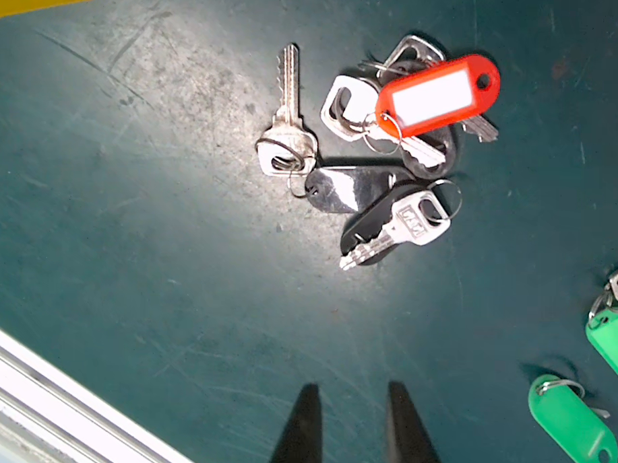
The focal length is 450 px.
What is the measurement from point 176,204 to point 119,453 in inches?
6.65

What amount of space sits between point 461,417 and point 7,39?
26.9 centimetres

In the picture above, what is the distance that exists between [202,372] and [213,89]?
0.145 metres

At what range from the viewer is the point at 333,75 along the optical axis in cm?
17.5

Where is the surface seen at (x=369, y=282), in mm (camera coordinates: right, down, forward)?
(29, 21, 215)

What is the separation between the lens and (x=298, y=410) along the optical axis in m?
0.096

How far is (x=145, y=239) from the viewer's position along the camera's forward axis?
0.228m

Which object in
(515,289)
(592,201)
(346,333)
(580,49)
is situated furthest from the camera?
(346,333)

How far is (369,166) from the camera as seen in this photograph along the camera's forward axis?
0.623 feet

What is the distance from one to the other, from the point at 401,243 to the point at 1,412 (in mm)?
269

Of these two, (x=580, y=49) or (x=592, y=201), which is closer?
(x=580, y=49)

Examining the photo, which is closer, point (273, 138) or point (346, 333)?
point (273, 138)

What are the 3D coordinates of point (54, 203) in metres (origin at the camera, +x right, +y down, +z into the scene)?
(-0.122, -0.014, 0.228)

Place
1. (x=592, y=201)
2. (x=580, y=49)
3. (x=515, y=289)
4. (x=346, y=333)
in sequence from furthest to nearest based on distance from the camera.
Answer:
(x=346, y=333), (x=515, y=289), (x=592, y=201), (x=580, y=49)

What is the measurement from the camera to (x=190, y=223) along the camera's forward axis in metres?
0.219

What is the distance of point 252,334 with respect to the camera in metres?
0.242

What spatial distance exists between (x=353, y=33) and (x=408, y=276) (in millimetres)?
104

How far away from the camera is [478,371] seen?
0.227 m

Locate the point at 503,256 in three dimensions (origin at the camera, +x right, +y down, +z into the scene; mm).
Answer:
(86, 10, 197)

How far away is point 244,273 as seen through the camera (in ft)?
0.741

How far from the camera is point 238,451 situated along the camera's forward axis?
282mm

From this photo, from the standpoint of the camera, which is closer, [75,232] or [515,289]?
[515,289]

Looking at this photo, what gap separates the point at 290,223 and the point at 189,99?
0.067 m
